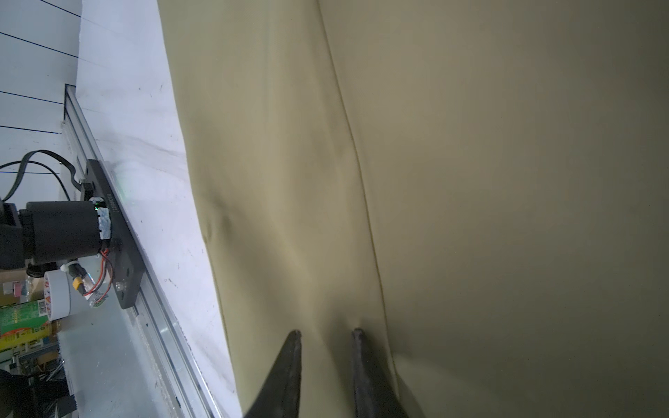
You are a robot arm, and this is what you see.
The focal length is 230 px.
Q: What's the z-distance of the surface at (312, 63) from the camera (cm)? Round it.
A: 10 cm
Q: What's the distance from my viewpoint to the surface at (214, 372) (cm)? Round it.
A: 18 cm
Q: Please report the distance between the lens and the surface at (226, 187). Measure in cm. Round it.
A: 15 cm
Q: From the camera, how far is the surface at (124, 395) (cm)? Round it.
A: 29 cm
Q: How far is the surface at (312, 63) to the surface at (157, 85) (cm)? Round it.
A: 19 cm
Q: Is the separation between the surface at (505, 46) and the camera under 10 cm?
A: Yes
